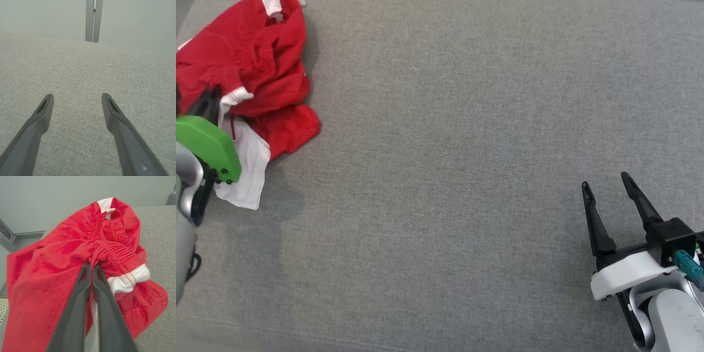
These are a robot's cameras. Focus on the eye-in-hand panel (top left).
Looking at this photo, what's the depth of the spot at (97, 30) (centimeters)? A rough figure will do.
61cm.

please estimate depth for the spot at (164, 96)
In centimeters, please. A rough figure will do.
Estimated at 17cm.

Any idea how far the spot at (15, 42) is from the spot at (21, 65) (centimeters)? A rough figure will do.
They're about 13cm apart.

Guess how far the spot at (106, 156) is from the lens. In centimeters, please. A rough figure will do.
Roughly 11cm from the viewpoint.

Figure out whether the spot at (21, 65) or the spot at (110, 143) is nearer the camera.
That's the spot at (110, 143).

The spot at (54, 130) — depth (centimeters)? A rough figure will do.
About 12cm from the camera.

